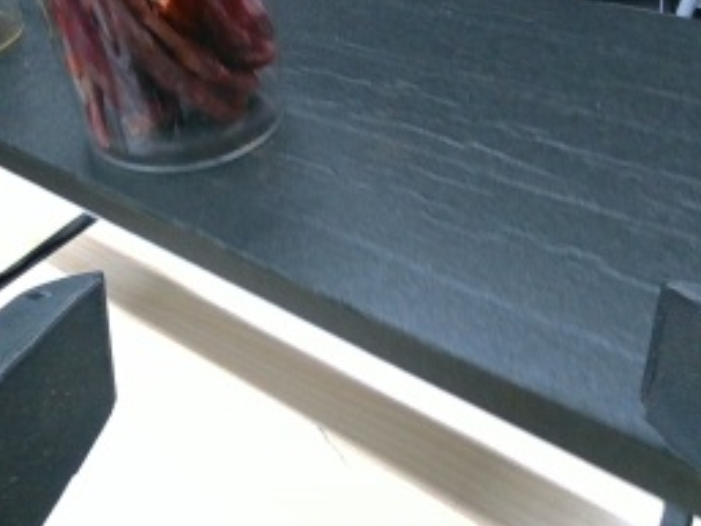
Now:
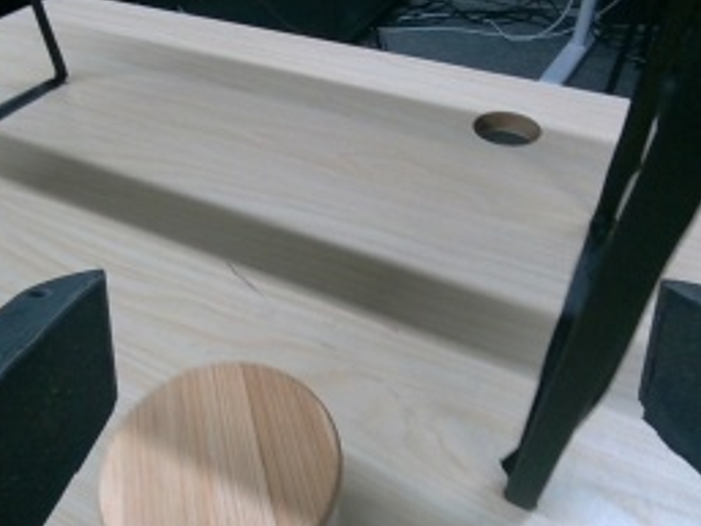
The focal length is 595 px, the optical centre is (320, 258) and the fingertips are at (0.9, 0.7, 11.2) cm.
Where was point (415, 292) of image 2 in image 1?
[509, 485]
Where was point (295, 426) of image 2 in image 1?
out of view
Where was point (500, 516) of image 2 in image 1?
out of view
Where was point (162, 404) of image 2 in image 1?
out of view
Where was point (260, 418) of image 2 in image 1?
out of view
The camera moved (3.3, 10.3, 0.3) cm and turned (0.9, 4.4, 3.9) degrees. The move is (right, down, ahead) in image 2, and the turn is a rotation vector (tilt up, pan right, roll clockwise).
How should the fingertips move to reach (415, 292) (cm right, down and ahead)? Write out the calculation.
In image 1: (509, 485)
Lens distortion: small
With the camera's turn undone = (509, 485) rotated by (-0.9, -4.4, -3.9) degrees = (476, 479)
Shift in y = 479 - 292 = 187 px
Pixels from centre = 479 - 258 = 221 px
Depth = (focal length × move down - pixels from centre × move ahead) / shift = (595 × 10.3 - 221 × 0.3) / 187 = (6128.5 - 66.3) / 187 = 6062.2 / 187 = 32.4 cm
Right of the camera = (x - centre x) × depth / focal length = (415 - 320) × 32.4 / 595 = 5.2 cm
Down from the camera = (y - centre y) × depth / focal length = (292 - 258) × 32.4 / 595 = 1.9 cm
Offset = (right, down, depth) - fingertips = (5.2, 1.9, 32.4) - (0.9, 0.7, 11.2) = (4.3, 1.2, 21.2) cm
Between the fingers? no
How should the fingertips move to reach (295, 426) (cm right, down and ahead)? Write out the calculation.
In image 1: out of view, so can't triangulate
Depth ≈ 17.0 cm
Right of the camera = (x - centre x) × depth / focal length = (295 - 320) × 17.0 / 595 = -0.7 cm
Down from the camera = (y - centre y) × depth / focal length = (426 - 258) × 17.0 / 595 = 4.8 cm
Offset = (right, down, depth) - fingertips = (-0.7, 4.8, 17.0) - (0.9, 0.7, 11.2) = (-1.6, 4.1, 5.8) cm
Between the fingers? no
